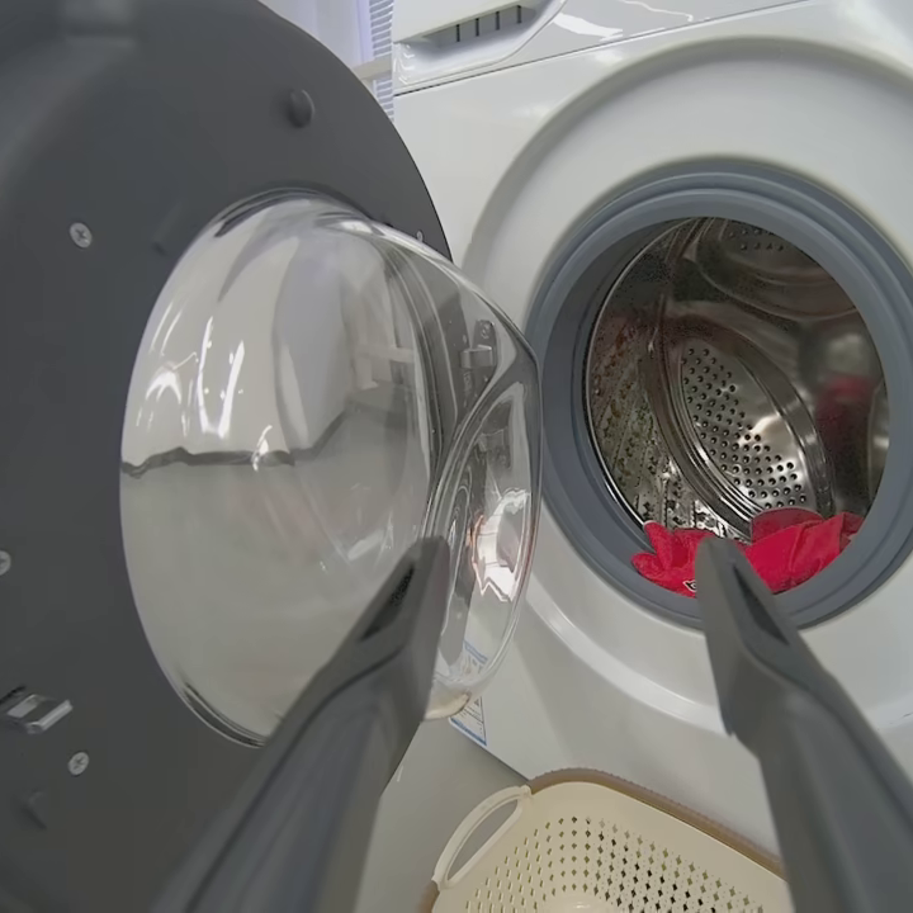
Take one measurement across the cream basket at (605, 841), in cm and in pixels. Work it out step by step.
Actual size ~ 24.2 cm
Edge pixels: (450, 841), (747, 841)
Size in pixels = 747 - 450 = 297 px
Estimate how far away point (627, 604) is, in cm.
54.8
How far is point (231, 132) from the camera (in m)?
0.24
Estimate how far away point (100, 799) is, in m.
0.21
